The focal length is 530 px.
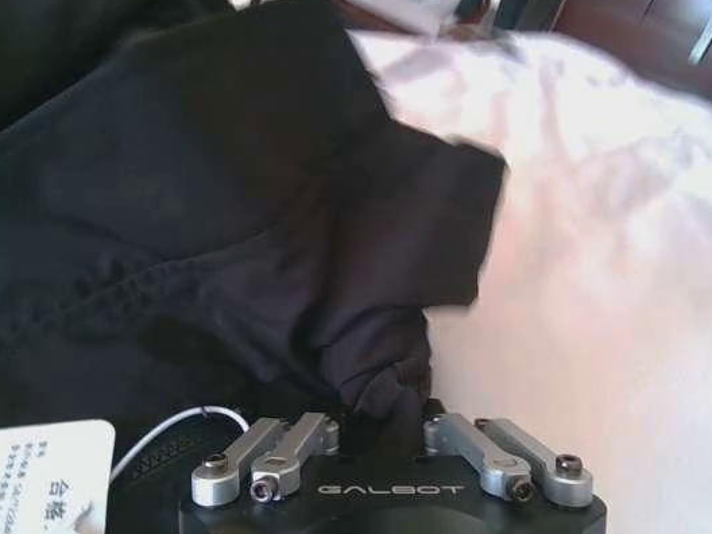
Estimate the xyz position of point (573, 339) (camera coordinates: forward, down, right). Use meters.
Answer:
(0.334, 0.046, 0.138)

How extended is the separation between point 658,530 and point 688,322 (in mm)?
193

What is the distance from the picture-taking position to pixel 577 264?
411mm

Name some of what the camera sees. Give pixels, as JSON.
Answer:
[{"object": "coat", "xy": [192, 232]}]

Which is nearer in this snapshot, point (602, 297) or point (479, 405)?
point (479, 405)

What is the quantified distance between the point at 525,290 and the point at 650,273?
0.14m

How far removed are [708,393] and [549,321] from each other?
0.10m

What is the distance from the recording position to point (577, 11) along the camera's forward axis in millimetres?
2589

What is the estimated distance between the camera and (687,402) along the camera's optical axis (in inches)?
12.28

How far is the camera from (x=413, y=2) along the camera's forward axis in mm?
2866

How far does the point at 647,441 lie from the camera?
0.920ft

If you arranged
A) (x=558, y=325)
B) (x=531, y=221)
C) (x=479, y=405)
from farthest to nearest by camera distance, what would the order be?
(x=531, y=221) > (x=558, y=325) > (x=479, y=405)

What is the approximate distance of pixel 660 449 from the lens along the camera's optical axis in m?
0.28

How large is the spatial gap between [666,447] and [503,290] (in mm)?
130

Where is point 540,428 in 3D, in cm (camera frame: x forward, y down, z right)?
(27.0, 8.3, 9.5)

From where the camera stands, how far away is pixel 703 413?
1.008ft

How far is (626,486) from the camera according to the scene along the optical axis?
25.4cm

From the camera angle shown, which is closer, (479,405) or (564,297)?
(479,405)
